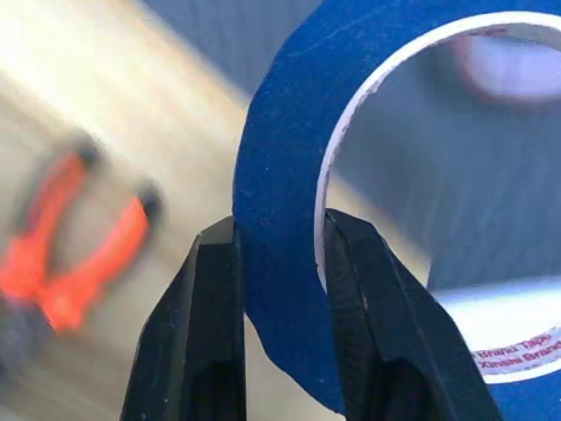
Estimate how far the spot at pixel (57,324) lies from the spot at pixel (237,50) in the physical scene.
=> 19.2 centimetres.
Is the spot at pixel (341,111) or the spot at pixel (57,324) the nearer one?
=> The spot at pixel (341,111).
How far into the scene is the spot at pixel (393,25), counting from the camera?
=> 9.6 centimetres.
